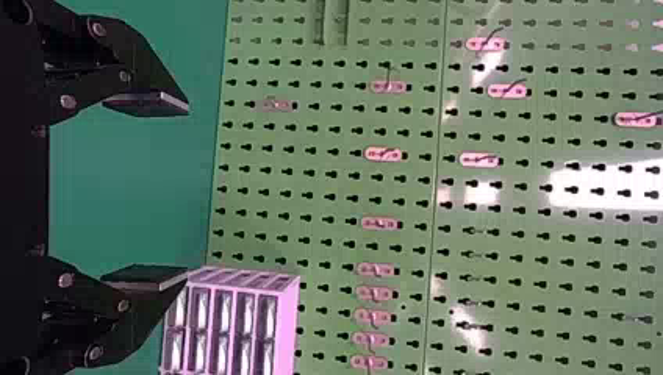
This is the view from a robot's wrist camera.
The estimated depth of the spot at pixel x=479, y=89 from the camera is 734 mm.
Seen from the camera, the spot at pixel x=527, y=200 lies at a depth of 692 mm.
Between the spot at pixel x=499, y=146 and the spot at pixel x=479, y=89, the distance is 134 mm.
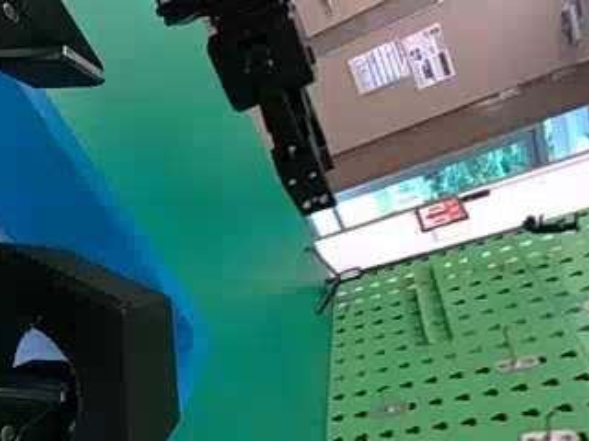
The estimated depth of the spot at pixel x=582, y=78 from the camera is 2088 mm.
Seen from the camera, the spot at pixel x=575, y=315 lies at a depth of 772 mm.
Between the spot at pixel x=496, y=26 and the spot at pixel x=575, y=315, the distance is 1833 mm.
